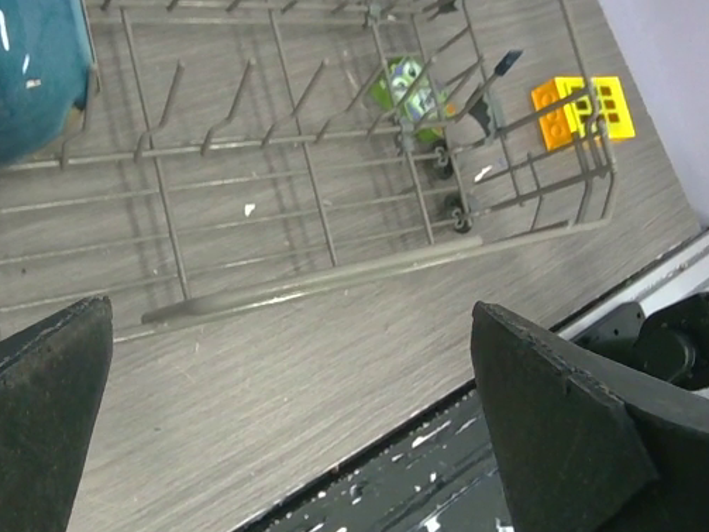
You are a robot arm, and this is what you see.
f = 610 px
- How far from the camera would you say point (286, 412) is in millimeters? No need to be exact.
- 422 mm
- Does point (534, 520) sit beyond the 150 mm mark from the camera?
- nope
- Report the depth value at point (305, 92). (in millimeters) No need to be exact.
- 459 mm
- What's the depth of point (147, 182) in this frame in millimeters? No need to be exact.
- 400 mm
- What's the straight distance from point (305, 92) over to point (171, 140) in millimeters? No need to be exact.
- 110 mm
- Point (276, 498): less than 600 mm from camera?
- yep
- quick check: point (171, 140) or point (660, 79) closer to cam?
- point (171, 140)
